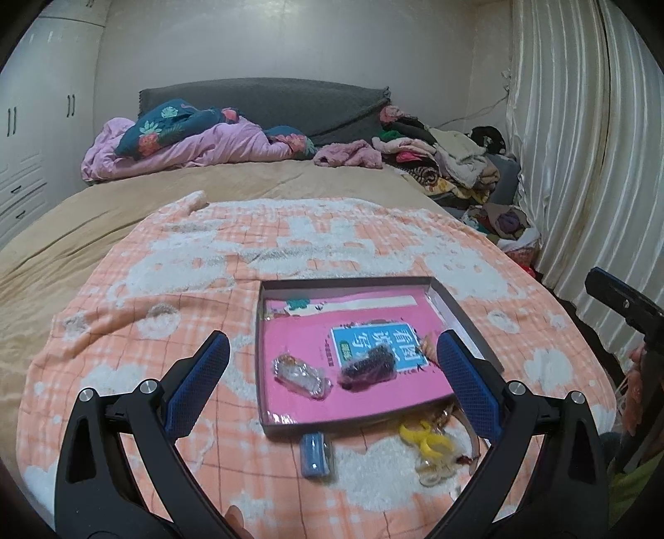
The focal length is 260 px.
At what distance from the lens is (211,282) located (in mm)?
401

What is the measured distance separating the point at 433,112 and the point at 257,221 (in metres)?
2.186

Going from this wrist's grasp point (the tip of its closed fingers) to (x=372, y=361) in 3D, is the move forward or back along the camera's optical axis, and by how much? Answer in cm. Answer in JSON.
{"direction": "forward", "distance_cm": 14.4}

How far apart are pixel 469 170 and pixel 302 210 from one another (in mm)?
1406

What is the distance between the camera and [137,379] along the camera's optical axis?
0.223 m

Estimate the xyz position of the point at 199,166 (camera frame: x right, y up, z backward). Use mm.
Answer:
(-742, 548, -1224)

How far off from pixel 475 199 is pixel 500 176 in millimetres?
305

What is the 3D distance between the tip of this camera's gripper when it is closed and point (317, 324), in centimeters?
23.4

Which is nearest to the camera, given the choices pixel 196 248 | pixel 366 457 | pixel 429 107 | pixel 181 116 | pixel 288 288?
pixel 366 457

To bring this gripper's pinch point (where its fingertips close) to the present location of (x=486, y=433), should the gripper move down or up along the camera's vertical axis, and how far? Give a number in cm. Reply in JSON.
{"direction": "down", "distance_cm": 1.9}

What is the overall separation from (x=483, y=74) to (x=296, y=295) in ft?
8.650

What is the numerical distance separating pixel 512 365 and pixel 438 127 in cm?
236.3

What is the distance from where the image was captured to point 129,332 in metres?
0.280

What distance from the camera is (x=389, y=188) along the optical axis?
1.103 m

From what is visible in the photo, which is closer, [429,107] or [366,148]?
[366,148]

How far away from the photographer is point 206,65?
58.78 inches

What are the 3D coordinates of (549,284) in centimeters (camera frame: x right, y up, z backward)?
(142.1, -13.2, -121.5)

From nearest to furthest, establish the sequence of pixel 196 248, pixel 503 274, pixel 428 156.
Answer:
pixel 196 248 < pixel 503 274 < pixel 428 156

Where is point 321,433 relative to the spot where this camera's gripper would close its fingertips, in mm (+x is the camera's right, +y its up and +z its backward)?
(-9, -124, -71)

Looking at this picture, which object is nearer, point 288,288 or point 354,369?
point 354,369

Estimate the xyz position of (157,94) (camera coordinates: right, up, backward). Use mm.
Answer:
(-1488, 1448, -1427)

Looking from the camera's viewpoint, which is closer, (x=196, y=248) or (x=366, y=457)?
(x=366, y=457)

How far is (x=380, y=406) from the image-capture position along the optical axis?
0.257 m

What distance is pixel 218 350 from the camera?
9.6cm

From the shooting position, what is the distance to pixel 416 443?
205 mm

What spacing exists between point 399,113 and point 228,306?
200.7cm

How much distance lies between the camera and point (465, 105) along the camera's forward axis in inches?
76.38
